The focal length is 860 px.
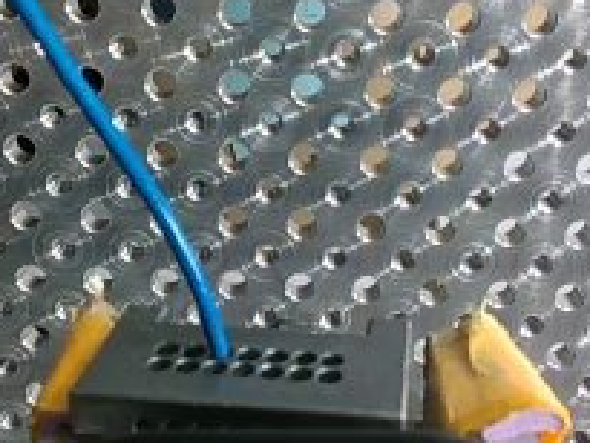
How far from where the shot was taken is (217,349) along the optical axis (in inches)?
4.39

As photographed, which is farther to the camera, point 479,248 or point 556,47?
point 479,248

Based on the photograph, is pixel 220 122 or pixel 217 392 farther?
pixel 220 122

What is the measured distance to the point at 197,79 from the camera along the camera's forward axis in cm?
23.7

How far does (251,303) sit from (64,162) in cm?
6.9

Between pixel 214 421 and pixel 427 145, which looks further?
pixel 427 145

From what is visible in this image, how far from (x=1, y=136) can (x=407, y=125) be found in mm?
114

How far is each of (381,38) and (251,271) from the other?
0.08 metres

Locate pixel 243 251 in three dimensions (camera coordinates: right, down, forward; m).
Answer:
(-0.015, 0.009, 0.256)

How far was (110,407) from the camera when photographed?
0.11m

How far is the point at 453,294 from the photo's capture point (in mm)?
261

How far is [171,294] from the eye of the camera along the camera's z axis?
0.856 ft

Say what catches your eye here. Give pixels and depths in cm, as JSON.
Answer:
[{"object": "connector", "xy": [211, 372], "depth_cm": 10.9}]

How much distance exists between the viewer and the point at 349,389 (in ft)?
0.34

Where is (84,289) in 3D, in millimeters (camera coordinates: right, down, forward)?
(-63, 20, 260)

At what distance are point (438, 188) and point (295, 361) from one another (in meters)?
0.15

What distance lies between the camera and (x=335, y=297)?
26.2 centimetres

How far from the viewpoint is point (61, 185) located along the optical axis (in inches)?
9.82
